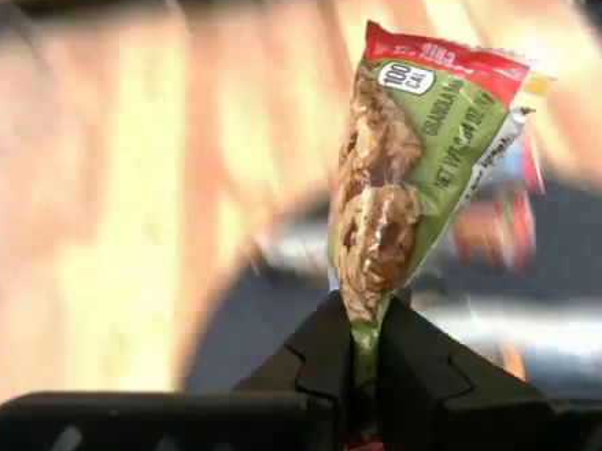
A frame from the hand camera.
the spot at pixel (513, 267)–the green-brown-red granola bar at (406, 176) distance (inches): 10
depth at the green-brown-red granola bar at (406, 176) (inches): 4
camera-to-spot at pixel (579, 257) distance (inches): 12
depth at the spot at pixel (513, 267) (inches): 12
